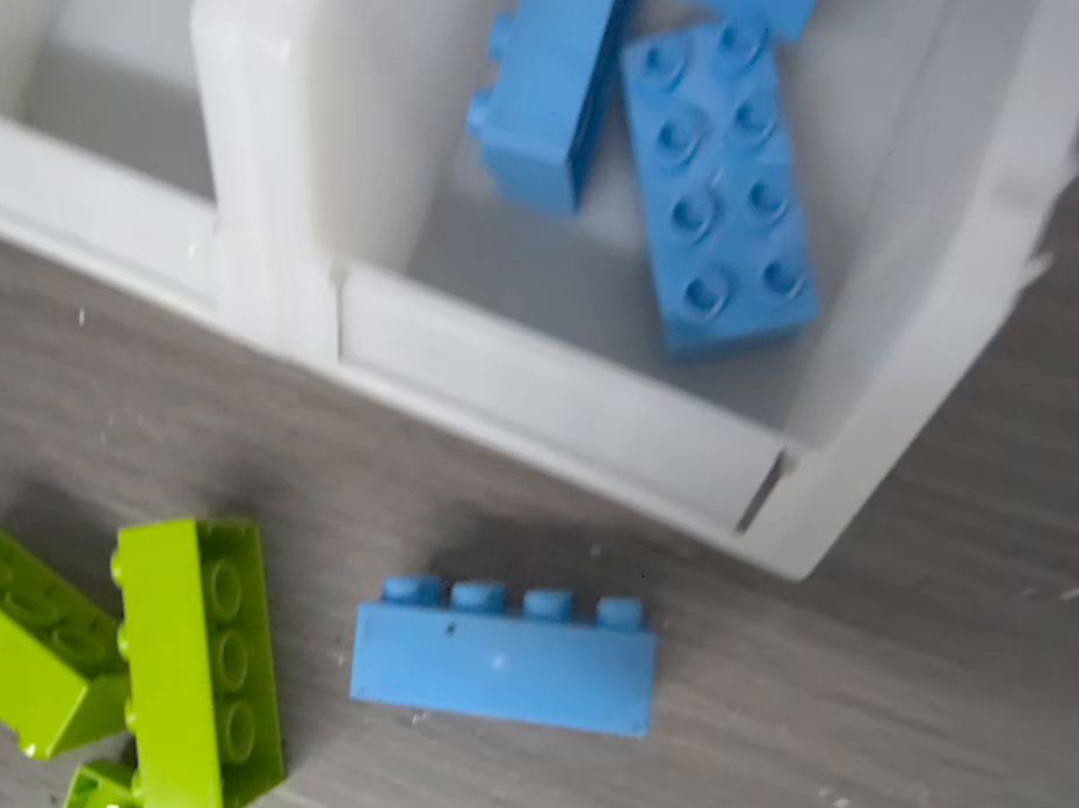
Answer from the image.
If the hand sits mid-frame, which side of it, right or left, has more room to spare because of the small blue brick at (709, 130)? Answer: left
Would a gripper starting at the left edge of the image have more or less risk of hitting the small blue brick at (709, 130) than one at the right edge? Answer: less
